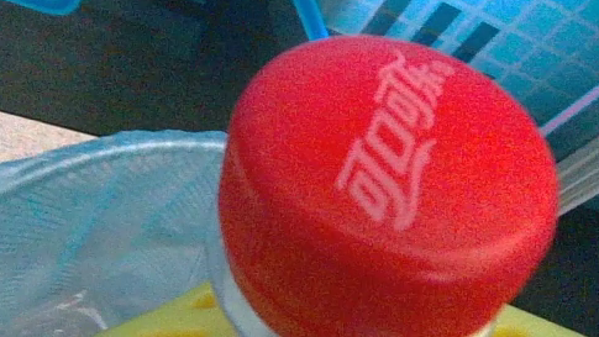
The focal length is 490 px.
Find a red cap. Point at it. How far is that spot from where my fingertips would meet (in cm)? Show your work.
Where the fingertips would meet: at (327, 304), depth ≈ 9.3 cm
Red cap: at (388, 184), depth ≈ 4.5 cm
Ahead = object depth - fingertip depth = 4.5 - 9.3 = -4.8 cm
Right of the fingertips ≈ 0.5 cm
Down from the fingertips ≈ -2.9 cm
Total distance = √(ahead² + right² + down²) = √((-4.8)² + 0.5² + (-2.9)²) = 5.6 cm
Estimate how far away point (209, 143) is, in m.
0.21
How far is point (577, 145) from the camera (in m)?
0.54
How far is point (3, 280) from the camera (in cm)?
18.7
